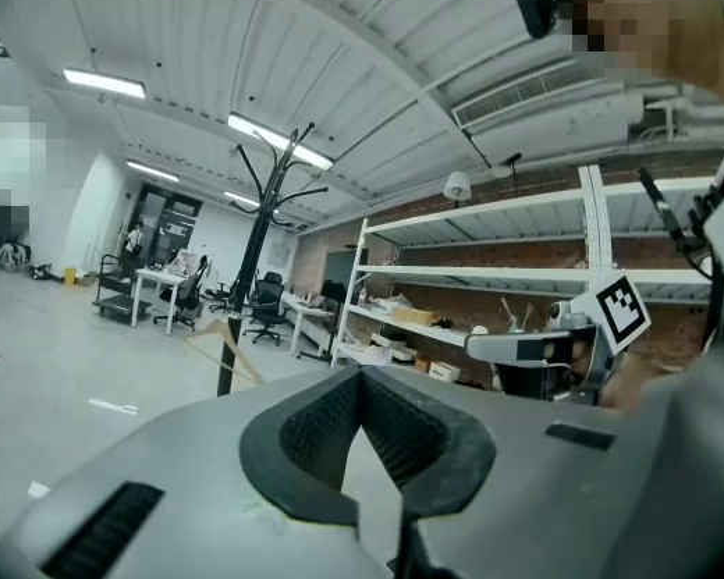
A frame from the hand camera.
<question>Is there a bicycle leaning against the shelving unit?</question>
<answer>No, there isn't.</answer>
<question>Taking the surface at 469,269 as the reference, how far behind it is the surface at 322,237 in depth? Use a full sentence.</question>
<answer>Along the viewing axis, the surface at 322,237 lies beyond the surface at 469,269 by 11.7 ft.</answer>
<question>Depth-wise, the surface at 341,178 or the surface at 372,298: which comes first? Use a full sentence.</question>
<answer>Of the surface at 372,298 and the surface at 341,178, the one nearer the lens is the surface at 372,298.</answer>
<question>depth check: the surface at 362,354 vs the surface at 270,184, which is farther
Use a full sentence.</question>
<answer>For the surface at 362,354 versus the surface at 270,184, the deeper object is the surface at 362,354.</answer>
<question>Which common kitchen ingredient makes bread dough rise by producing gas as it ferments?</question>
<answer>Yeast</answer>
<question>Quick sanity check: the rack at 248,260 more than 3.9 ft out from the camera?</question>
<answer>nope</answer>
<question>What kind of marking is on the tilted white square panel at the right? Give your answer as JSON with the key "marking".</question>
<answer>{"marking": "black-and-white square fiducial marker, like an AprilTag"}</answer>
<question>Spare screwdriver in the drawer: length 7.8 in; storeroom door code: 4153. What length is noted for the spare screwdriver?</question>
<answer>7.8 in</answer>
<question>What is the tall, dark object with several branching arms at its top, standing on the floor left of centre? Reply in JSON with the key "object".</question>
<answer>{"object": "coat rack"}</answer>
